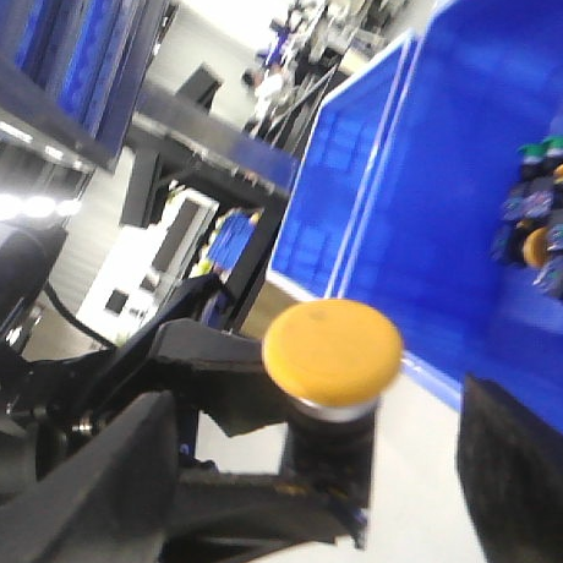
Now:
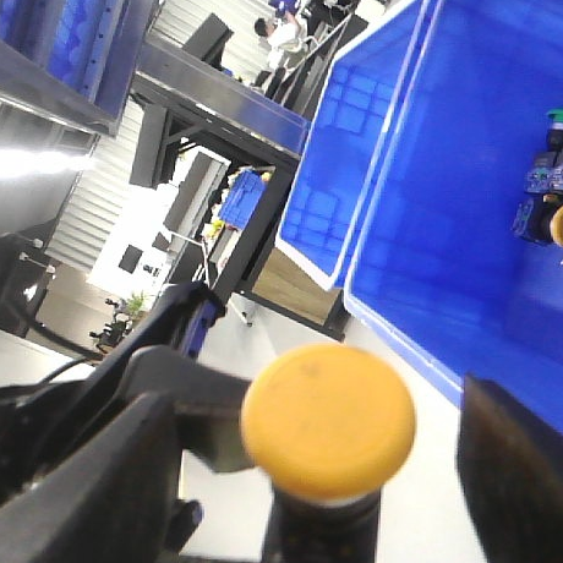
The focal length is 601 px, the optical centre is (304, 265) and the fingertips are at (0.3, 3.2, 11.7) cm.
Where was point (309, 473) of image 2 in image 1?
[320, 385]
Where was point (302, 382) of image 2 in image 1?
[312, 324]
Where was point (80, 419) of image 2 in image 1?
[115, 379]
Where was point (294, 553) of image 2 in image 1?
[305, 470]
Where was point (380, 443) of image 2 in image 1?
[376, 364]
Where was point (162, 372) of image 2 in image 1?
[187, 338]
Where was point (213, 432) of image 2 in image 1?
[228, 394]
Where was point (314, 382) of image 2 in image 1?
[321, 324]
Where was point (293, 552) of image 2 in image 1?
[304, 470]
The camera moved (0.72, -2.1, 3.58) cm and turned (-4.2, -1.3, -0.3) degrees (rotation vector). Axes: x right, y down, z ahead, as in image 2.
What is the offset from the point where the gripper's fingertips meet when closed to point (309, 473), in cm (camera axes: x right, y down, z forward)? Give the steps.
In image 1: (320, 385)
Lens distortion: small
Corrected for the turn = (320, 385) rotated by (4.2, 1.3, 0.3) degrees = (333, 340)
Parallax in y = 340 - 473 = -133 px
Pixels from centre = 340 - 265 = 75 px
Depth = (focal length * move down - pixels from centre * move ahead) / parallax = (601 * (-2.1) - 75 * 3.58) / (-133) = (-1262.1 - 268.5) / (-133) = -1530.6 / (-133) = 11.5 cm
Right of the camera = (x - centre x) * depth / focal length = (309 - 304) * 11.5 / 601 = 0.1 cm
Down from the camera = (y - centre y) * depth / focal length = (473 - 265) * 11.5 / 601 = 4.0 cm
From the fingertips = (right, down, depth) - fingertips = (0.1, 4.0, 11.5) - (0.3, 3.2, 11.7) = (-0.2, 0.8, -0.2) cm
Would the fingertips close on that exact spot? yes
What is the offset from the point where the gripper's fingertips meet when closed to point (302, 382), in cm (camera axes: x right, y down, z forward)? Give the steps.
In image 1: (312, 324)
Lens distortion: small
Corrected for the turn = (312, 324) rotated by (4.2, 1.3, 0.3) degrees = (325, 280)
Parallax in y = 280 - 382 = -102 px
Pixels from centre = 280 - 265 = 15 px
Depth = (focal length * move down - pixels from centre * move ahead) / parallax = (601 * (-2.1) - 15 * 3.58) / (-102) = (-1262.1 - 53.7) / (-102) = -1315.8 / (-102) = 12.9 cm
Right of the camera = (x - centre x) * depth / focal length = (302 - 304) * 12.9 / 601 = 0.0 cm
Down from the camera = (y - centre y) * depth / focal length = (382 - 265) * 12.9 / 601 = 2.5 cm
From the fingertips = (right, down, depth) - fingertips = (0.0, 2.5, 12.9) - (0.3, 3.2, 11.7) = (-0.3, -0.7, 1.2) cm
Would the fingertips close on that exact spot? maybe
